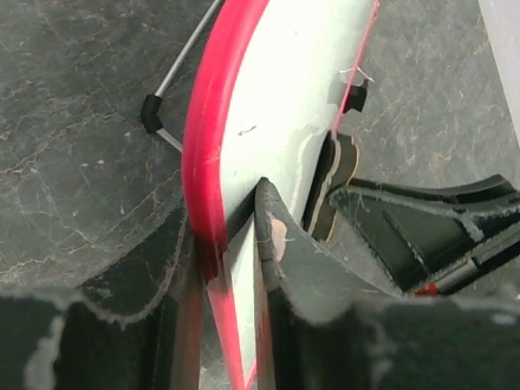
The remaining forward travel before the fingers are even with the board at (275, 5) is 0.007m.
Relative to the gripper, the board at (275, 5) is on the right.
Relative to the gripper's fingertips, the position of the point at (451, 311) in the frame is lower.
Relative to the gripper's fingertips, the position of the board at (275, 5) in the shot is higher.
